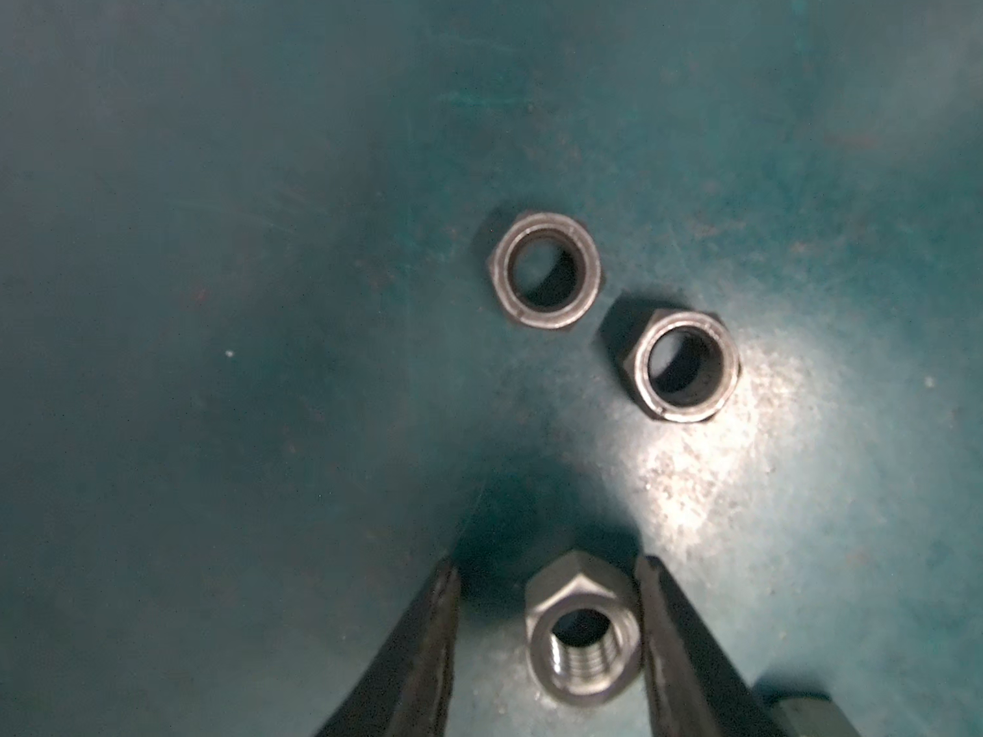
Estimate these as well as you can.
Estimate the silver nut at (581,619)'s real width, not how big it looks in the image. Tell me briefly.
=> Looks like 23 millimetres.
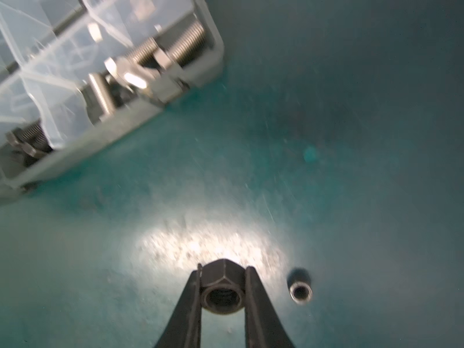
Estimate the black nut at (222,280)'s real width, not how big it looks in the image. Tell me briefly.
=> Looks like 18 millimetres.
